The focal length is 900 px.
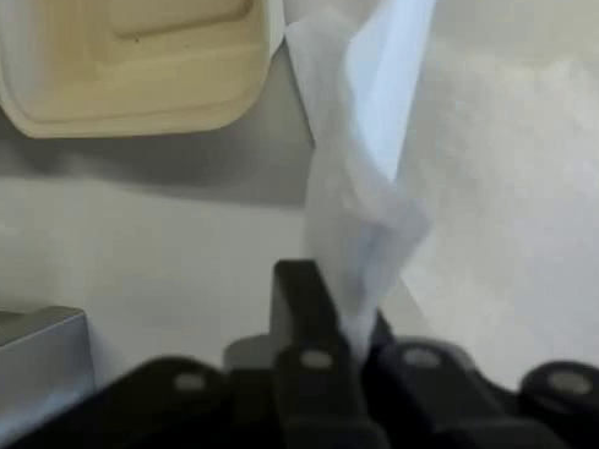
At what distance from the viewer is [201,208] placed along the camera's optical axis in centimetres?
39.7

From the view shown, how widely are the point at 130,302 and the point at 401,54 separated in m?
0.290

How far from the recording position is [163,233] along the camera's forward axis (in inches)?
16.16

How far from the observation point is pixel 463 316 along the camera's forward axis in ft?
1.127

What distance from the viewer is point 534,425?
0.358ft

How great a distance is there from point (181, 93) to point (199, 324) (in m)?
0.115

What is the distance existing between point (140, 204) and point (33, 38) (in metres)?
0.090

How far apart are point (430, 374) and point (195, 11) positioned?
27.4cm

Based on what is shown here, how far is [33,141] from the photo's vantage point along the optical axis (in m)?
0.441

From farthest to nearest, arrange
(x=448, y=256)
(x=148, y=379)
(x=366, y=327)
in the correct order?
(x=448, y=256)
(x=366, y=327)
(x=148, y=379)

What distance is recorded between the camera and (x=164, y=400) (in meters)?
0.114

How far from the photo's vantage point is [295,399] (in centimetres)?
11.6

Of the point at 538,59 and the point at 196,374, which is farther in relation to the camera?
the point at 538,59

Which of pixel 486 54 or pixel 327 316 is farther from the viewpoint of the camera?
pixel 486 54

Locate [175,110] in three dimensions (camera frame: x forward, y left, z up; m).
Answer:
(0.339, 0.047, 0.043)

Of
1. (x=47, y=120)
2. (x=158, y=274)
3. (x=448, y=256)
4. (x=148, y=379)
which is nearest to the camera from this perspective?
(x=148, y=379)

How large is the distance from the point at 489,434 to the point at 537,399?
0.022 metres

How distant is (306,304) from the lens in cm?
15.0

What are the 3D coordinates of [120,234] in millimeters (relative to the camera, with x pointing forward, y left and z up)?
(424, 86, -5)

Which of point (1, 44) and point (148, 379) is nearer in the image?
point (148, 379)

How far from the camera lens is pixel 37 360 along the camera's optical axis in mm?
421

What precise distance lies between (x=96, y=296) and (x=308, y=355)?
33.0 centimetres

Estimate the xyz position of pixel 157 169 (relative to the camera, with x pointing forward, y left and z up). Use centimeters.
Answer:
(40.4, 6.5, 2.5)
